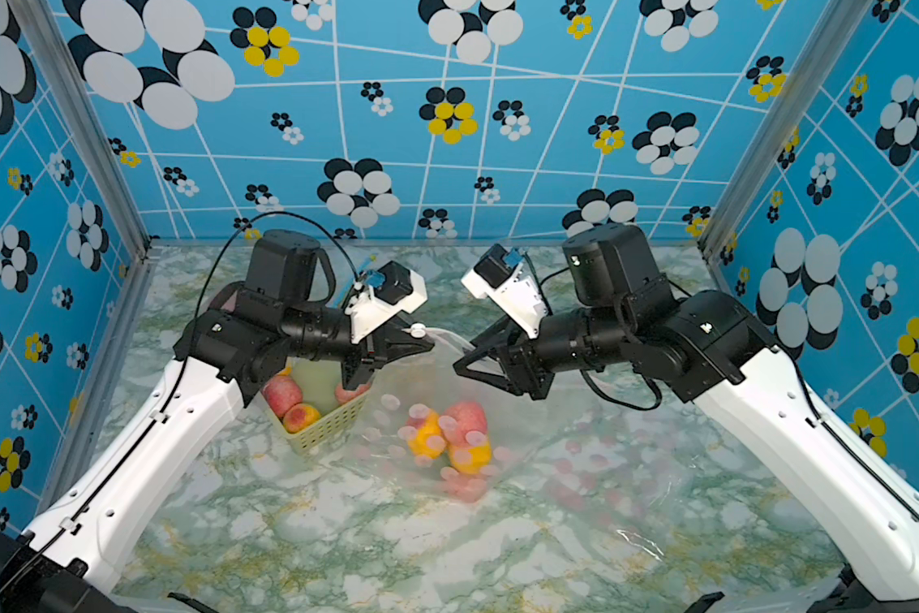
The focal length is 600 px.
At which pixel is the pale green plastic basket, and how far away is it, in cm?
(319, 382), 100.2 cm
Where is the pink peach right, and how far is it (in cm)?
(467, 416), 77.9 cm
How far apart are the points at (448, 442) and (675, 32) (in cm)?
72.2
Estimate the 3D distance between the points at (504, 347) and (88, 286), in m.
0.841
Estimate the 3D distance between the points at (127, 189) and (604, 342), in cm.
97.1
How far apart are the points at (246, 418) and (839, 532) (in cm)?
78.3
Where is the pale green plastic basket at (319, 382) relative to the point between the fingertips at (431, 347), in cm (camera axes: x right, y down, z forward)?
-16.4, 8.6, 32.4
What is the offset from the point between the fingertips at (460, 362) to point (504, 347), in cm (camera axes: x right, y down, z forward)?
3.4, -2.4, -8.2
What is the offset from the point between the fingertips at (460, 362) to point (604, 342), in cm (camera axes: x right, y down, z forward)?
11.7, -3.1, -11.8
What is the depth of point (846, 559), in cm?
43.2
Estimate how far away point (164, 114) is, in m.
1.040
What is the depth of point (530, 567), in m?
0.836
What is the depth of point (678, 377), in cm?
46.5
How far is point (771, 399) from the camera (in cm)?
44.1
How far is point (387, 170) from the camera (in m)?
1.140
